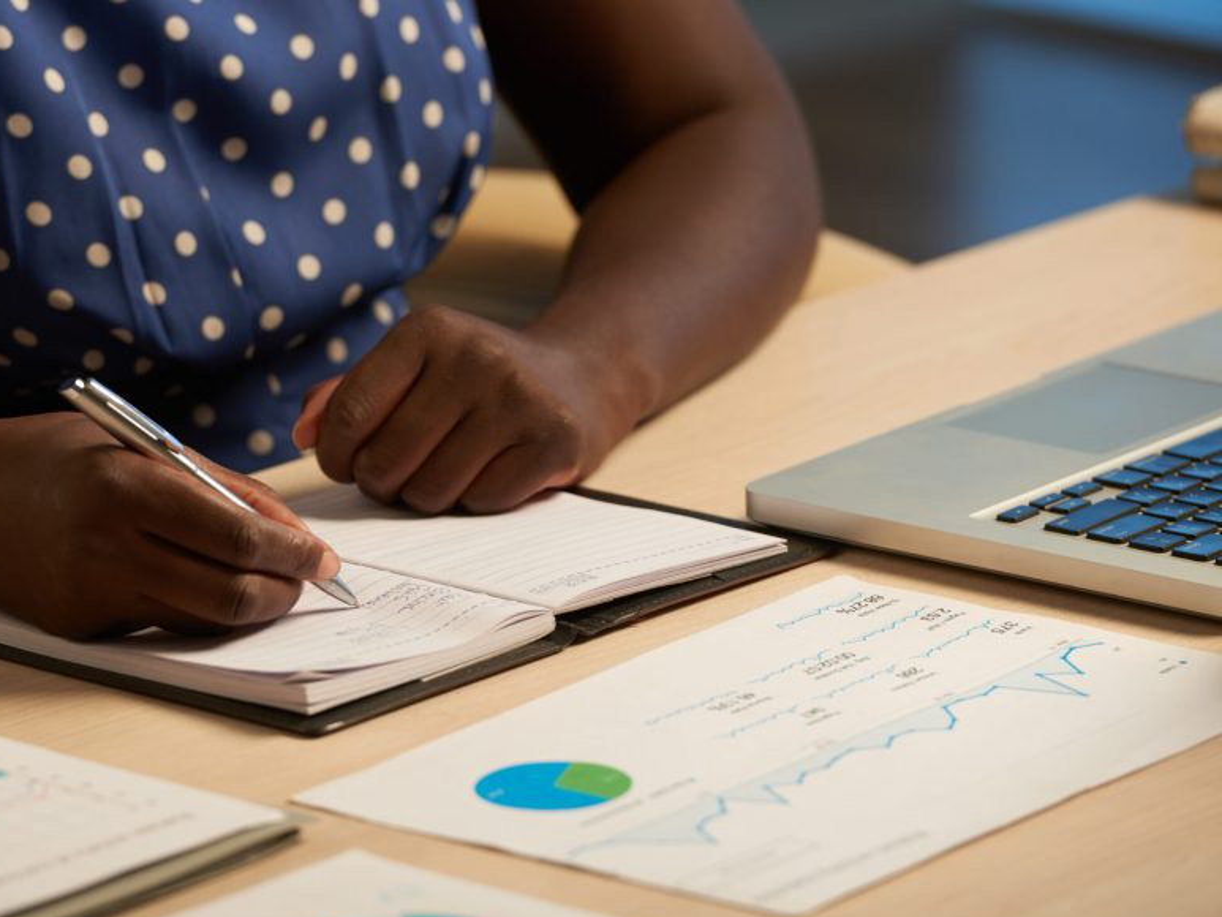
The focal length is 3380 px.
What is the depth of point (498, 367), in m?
1.318
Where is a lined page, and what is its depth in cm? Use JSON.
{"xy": [294, 633], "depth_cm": 113.3}
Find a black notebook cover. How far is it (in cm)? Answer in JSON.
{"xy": [441, 682], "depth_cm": 110.2}
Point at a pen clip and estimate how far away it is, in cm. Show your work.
Position in the image: (127, 413)
Opposite edges: (70, 380), (192, 459)
Size in the image = sqrt((192 - 70)**2 + (459 - 380)**2) = 145 px
Actual size ~ 4.9 cm
Distance = focal length * actual size / size in the image = 3380 * 4.9 / 145 = 114.2 cm
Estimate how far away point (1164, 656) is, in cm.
109.9
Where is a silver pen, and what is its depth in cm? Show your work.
Position in the image: (162, 448)
Opposite edges: (71, 380), (356, 603)
Size in the image = sqrt((356 - 71)**2 + (603 - 380)**2) = 362 px
Actual size ~ 12.3 cm
Distance = focal length * actual size / size in the image = 3380 * 12.3 / 362 = 114.8 cm
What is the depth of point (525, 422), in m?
1.295
